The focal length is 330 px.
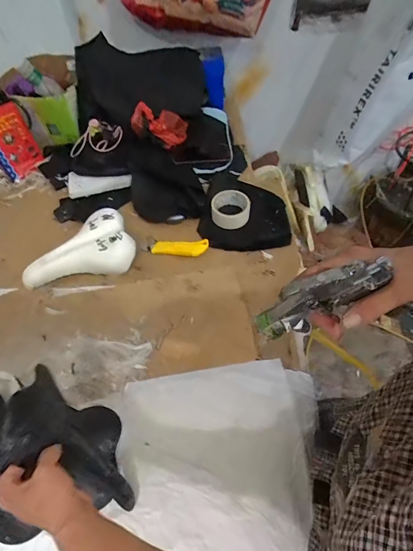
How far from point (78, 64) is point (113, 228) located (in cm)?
53.1

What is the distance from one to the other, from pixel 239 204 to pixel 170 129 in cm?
26.8

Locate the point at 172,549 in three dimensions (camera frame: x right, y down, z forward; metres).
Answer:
(-0.051, 0.409, 0.482)

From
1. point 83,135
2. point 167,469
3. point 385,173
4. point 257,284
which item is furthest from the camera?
point 385,173

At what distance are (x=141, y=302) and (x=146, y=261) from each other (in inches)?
4.76

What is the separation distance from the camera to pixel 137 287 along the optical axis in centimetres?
69.8

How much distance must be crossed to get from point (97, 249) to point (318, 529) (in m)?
0.600

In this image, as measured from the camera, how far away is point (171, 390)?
59.9 cm

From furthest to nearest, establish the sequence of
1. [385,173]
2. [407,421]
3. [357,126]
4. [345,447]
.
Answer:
[385,173], [357,126], [345,447], [407,421]

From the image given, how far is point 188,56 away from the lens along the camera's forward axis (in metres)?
0.939

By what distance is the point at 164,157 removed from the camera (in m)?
0.874

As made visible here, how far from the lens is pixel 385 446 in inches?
10.57

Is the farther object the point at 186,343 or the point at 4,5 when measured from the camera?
the point at 4,5

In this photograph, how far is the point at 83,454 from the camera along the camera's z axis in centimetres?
45.4

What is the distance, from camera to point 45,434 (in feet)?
1.378

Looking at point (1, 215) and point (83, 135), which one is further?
point (83, 135)

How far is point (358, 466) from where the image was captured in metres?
0.327

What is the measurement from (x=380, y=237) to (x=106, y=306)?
4.753ft

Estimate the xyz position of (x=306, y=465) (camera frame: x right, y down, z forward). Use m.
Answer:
(0.163, 0.309, 0.534)

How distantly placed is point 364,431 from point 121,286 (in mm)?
530

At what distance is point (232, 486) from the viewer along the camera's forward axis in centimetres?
51.8

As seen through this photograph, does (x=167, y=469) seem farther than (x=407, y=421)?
Yes

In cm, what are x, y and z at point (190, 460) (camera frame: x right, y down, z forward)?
(-2.7, 30.5, 53.7)
